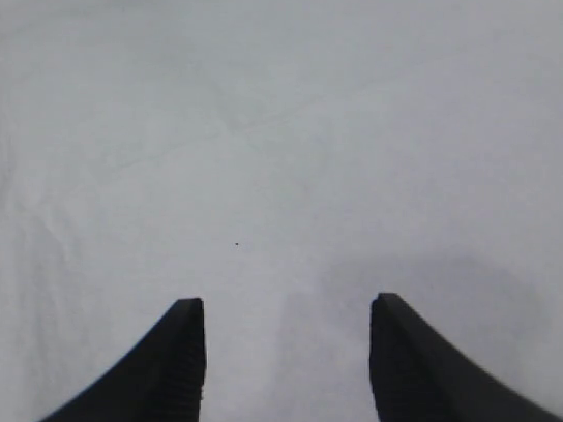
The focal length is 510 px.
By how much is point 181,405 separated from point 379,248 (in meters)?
0.145

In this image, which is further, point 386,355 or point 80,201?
point 80,201

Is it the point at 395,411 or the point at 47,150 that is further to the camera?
the point at 47,150

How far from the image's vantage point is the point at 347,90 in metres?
0.282

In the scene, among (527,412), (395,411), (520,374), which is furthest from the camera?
(520,374)

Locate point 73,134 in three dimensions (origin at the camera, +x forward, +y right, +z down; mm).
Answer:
(299, -123, -45)

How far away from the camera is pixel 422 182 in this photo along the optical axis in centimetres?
24.3

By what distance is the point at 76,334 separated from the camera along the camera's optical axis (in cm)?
22.8

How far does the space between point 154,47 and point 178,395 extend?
0.287m

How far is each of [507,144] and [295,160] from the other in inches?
4.16

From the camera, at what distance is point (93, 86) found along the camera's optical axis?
31.7cm

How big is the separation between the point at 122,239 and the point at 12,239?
0.060 metres

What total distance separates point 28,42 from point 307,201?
0.250m

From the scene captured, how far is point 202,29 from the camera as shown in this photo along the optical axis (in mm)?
337

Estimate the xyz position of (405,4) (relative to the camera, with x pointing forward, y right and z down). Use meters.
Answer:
(0.317, 0.079, -0.132)

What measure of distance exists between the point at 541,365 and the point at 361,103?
15.1 cm

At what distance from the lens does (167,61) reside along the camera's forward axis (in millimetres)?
324

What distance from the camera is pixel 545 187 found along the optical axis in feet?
0.775

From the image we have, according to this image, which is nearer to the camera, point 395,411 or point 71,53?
point 395,411

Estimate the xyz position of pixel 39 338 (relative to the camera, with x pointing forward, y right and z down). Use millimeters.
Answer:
(229, -106, 56)

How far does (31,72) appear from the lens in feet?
1.063

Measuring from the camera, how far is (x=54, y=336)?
22.9cm

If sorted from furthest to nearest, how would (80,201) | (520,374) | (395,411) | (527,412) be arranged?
(80,201), (520,374), (395,411), (527,412)
